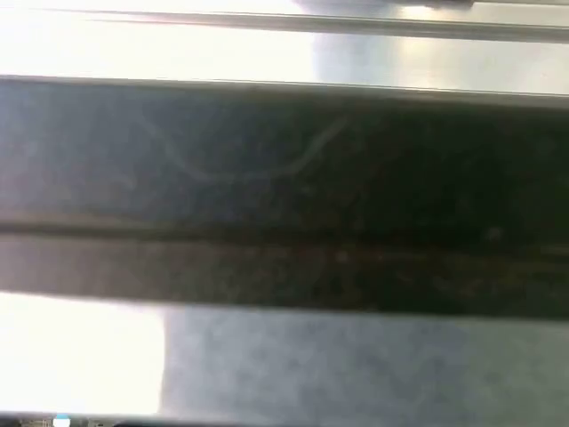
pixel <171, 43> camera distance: 20.8 cm
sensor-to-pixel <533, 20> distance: 20.3 cm
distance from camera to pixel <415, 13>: 20.4 cm
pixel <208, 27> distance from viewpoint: 20.4 cm
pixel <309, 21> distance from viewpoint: 20.5 cm
